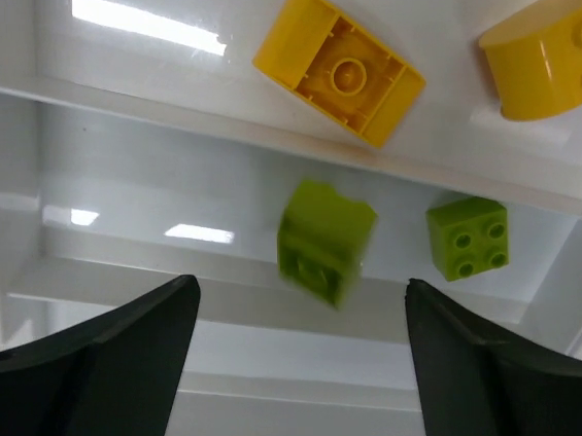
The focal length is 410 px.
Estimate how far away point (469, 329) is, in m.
0.094
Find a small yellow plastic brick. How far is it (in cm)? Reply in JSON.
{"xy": [316, 52], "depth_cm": 13.9}
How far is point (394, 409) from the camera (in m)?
0.265
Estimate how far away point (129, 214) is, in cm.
18.3
